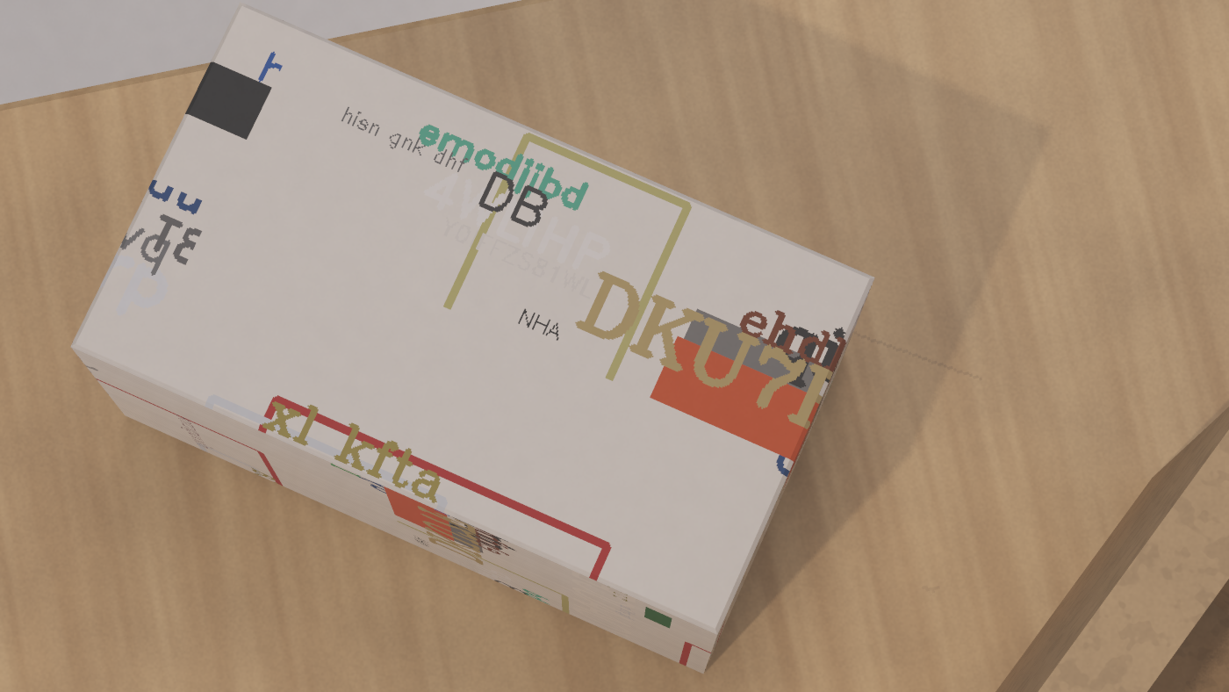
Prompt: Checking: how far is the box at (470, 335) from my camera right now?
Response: 0.570 meters

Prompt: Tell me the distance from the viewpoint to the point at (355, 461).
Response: 0.565 meters

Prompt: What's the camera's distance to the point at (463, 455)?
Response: 0.565 meters

